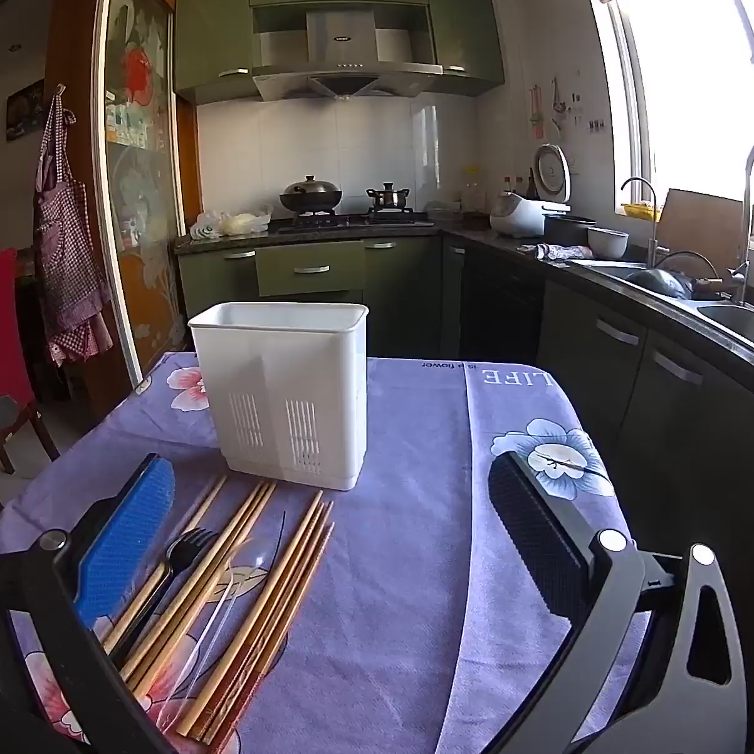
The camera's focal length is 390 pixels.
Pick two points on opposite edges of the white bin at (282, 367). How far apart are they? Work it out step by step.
Real size ≈ 16.2 cm
Edges: (277, 478), (278, 302)
Apparent size = √((278 - 277)² + (478 - 302)²) = 176 px
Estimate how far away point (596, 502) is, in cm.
26.8
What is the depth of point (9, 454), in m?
1.445
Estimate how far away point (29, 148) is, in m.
1.843
